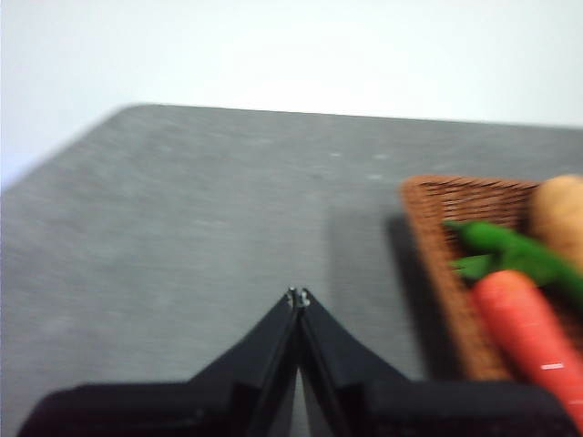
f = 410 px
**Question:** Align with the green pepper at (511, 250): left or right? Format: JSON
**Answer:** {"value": "right"}

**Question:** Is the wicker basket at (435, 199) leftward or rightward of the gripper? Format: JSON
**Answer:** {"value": "right"}

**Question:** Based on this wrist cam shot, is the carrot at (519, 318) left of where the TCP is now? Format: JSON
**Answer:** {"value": false}

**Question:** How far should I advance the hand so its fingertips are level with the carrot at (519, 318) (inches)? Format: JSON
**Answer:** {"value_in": 4.6}

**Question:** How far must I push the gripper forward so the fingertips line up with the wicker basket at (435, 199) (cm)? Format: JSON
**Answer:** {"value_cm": 25.5}

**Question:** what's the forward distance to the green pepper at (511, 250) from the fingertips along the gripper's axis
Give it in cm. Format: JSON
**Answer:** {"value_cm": 19.7}

